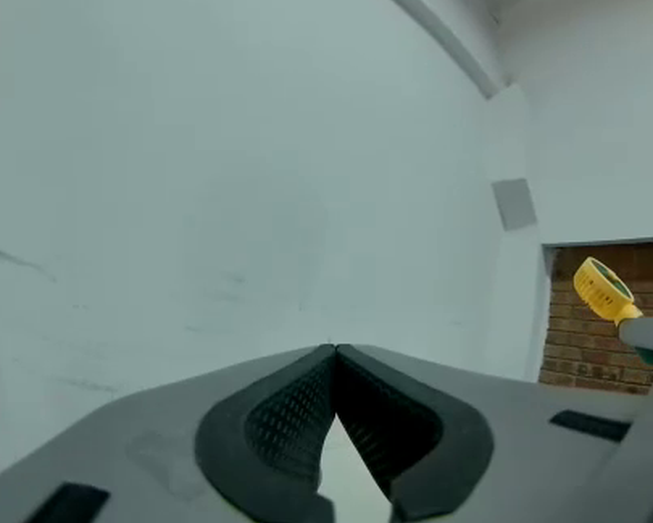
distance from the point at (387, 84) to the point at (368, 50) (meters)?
0.105
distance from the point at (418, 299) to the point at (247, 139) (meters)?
0.523
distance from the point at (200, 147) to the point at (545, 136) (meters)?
1.304
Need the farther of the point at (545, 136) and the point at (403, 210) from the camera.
point at (545, 136)
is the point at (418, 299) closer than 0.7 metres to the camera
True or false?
true
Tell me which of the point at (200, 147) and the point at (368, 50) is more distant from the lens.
point at (368, 50)
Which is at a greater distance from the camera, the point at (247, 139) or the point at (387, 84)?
point at (387, 84)
